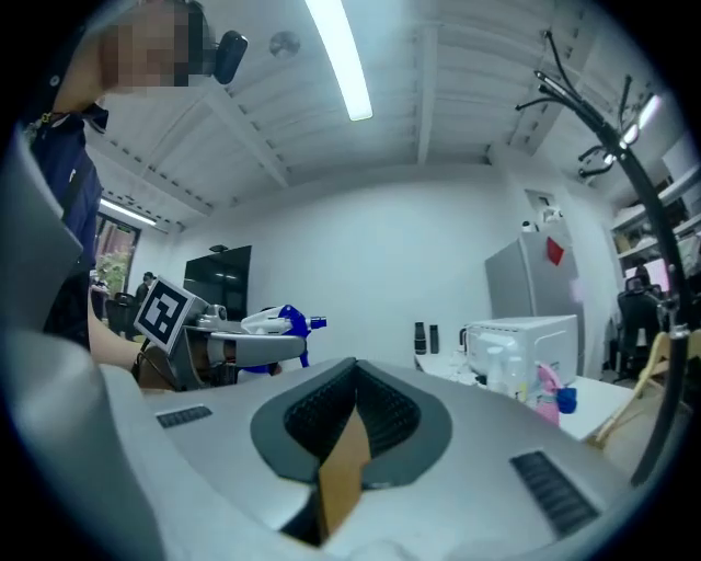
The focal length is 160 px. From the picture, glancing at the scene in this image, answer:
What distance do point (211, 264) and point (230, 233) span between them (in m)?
0.74

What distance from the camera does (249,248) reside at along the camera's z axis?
1385 mm

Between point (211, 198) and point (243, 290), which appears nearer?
point (243, 290)

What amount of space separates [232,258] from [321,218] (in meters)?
0.97

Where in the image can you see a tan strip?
(342,471)

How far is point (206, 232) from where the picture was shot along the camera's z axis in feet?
7.09

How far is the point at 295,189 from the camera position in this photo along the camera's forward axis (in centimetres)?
182.9

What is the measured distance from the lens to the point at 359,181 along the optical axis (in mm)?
1634

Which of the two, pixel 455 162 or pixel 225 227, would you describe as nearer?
pixel 455 162

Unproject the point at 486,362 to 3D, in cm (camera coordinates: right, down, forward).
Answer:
(51.1, 31.2, 49.2)

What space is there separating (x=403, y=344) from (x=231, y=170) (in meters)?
2.75

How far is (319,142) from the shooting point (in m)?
1.45

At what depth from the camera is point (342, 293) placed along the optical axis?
1.43 metres

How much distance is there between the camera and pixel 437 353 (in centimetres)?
110.5

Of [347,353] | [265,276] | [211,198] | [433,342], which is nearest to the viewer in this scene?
[433,342]

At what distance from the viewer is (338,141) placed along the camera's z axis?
4.774ft

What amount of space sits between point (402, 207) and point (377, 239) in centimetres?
40.7

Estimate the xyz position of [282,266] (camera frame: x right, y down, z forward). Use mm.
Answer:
(-733, -141, 1629)
